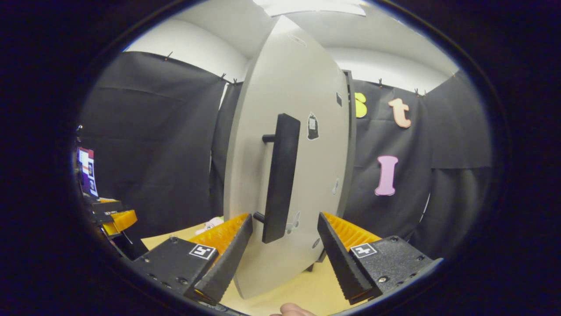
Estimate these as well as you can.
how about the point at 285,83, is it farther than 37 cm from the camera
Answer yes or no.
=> no
